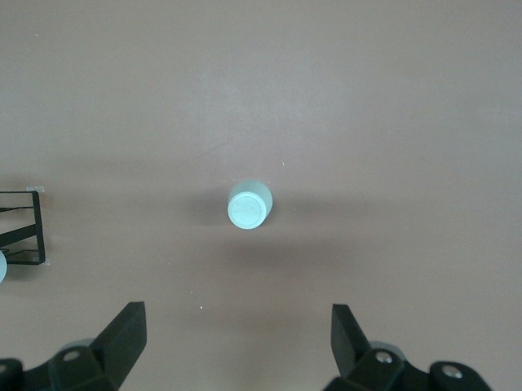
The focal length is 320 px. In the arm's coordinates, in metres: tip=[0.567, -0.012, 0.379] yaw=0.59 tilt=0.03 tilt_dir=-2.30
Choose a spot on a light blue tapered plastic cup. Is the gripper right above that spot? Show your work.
Light blue tapered plastic cup: pixel (250, 201)
Spot straight below the gripper: (259, 212)
Offset right in the picture: about -0.012 m
Offset up in the picture: about 0.016 m
Picture right, in the arm's axes = (cos(yaw), sin(yaw)) = (cos(0.59), sin(0.59)) = (0.831, 0.556)
Picture up, in the arm's axes = (-sin(yaw), cos(yaw)) = (-0.556, 0.831)
Move = offset right * picture right + offset up * picture up = -0.012 * (0.831, 0.556) + 0.016 * (-0.556, 0.831) = (-0.019, 0.007) m
Goal = tip + move = (0.567, -0.012) + (-0.019, 0.007) = (0.548, -0.005) m
Distance to move = sqrt((-0.019)^2 + 0.007^2) = 0.02025 m
Lined up (within 0.02 m)? 0.02025 >= 0.02, so no
